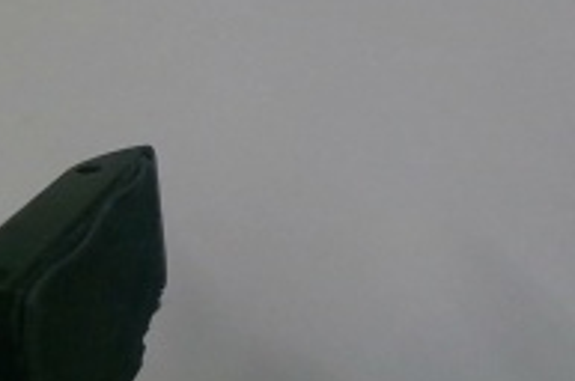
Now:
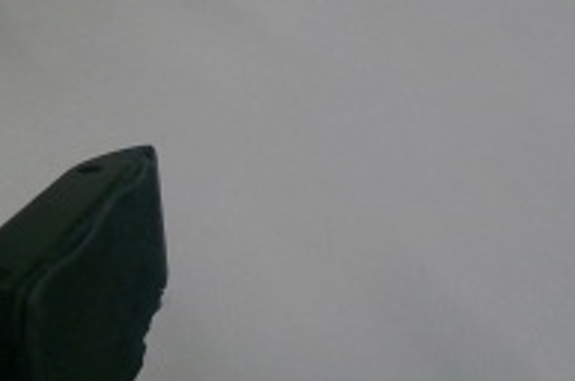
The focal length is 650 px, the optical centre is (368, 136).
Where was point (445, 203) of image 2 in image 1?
[442, 138]
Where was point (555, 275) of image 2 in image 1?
[566, 211]
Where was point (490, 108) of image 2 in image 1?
[494, 38]
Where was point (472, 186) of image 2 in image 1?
[472, 119]
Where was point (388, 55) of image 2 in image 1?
out of view
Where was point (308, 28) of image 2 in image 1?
out of view
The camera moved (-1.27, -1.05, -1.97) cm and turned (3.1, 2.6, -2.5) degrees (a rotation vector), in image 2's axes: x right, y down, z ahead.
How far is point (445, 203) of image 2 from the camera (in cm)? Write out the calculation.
Match in image 1: (442, 138)
Lens distortion: small
Without the rotation = (442, 138) rotated by (-3.1, -2.6, 2.5) degrees = (411, 176)
Parallax in x = 411 - 445 = -34 px
Pixels from centre = 411 - 368 = 43 px
Depth = (focal length * move right - pixels from centre * move ahead) / parallax = (650 * (-1.27) - 43 * (-1.97)) / (-34) = (-825.5 - (-84.71)) / (-34) = -740.79 / (-34) = 21.8 cm
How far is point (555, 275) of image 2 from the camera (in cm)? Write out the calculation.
Match in image 1: (566, 211)
Lens distortion: small
Without the rotation = (566, 211) rotated by (-3.1, -2.6, 2.5) degrees = (531, 254)
Parallax in x = 531 - 555 = -24 px
Pixels from centre = 531 - 368 = 163 px
Depth = (focal length * move right - pixels from centre * move ahead) / parallax = (650 * (-1.27) - 163 * (-1.97)) / (-24) = (-825.5 - (-321.11)) / (-24) = -504.39 / (-24) = 21.0 cm
